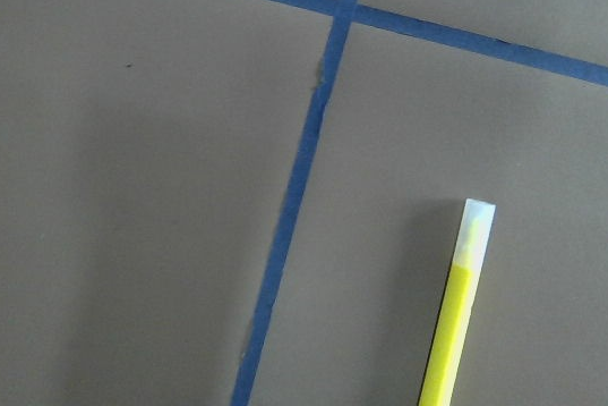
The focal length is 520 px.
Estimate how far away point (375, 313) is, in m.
0.294
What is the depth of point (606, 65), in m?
0.288
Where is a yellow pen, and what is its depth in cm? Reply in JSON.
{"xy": [472, 240], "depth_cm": 28.3}
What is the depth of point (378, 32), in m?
0.292
